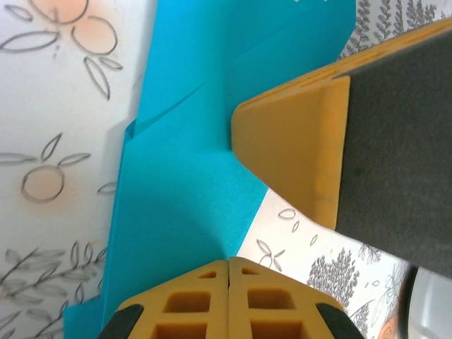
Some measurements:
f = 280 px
- Is the gripper's aim off the folded blue paper at <184, 191> by no more than 5 cm?
- yep
